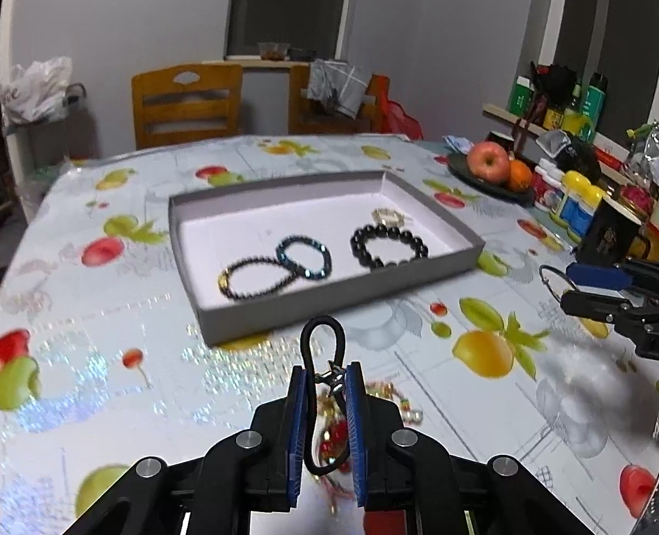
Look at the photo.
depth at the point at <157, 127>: 107.5 centimetres
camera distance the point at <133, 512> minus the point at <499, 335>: -22.8 centimetres
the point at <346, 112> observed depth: 123.4 centimetres
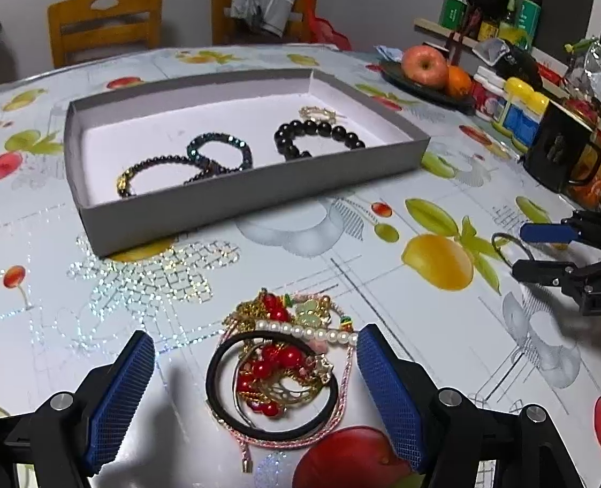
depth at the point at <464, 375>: 15.6 centimetres
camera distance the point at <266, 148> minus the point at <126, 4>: -51.5 centimetres
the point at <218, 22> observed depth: 100.2 centimetres
